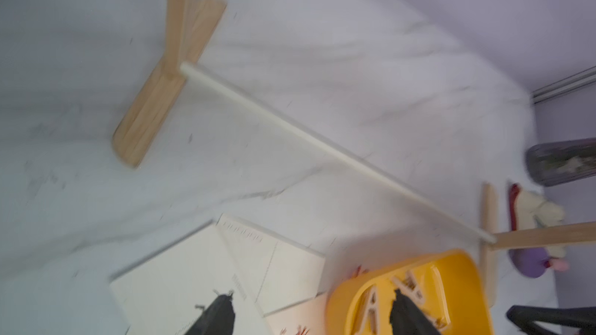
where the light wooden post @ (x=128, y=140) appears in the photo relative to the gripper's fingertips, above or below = above
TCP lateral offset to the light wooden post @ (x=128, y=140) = left: 19 centimetres
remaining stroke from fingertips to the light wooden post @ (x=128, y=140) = 17 centimetres
